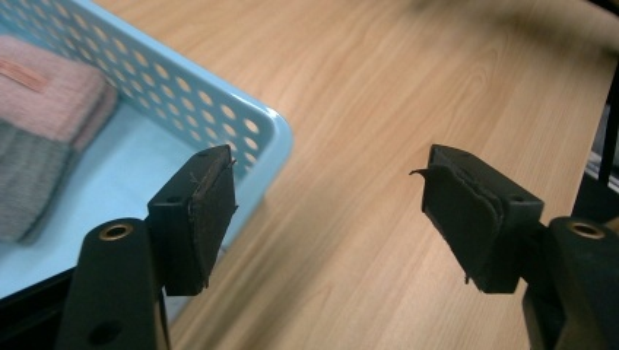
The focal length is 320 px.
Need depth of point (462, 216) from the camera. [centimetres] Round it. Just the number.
8

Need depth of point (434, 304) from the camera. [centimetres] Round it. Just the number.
20

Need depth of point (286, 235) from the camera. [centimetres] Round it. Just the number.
21

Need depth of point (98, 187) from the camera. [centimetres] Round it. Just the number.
21

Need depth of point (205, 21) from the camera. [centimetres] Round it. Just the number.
29

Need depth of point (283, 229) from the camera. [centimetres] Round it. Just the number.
21

